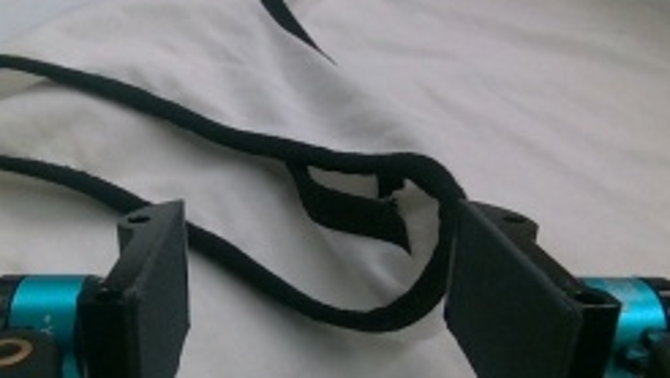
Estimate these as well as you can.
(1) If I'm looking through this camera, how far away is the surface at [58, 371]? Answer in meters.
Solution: 0.063 m
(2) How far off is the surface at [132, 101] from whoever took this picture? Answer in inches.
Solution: 7.3 in
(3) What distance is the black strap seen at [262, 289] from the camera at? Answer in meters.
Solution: 0.154 m
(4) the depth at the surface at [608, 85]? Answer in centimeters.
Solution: 27.2 cm
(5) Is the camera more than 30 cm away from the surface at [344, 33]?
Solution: no
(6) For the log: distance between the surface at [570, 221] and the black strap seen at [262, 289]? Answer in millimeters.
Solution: 109 mm
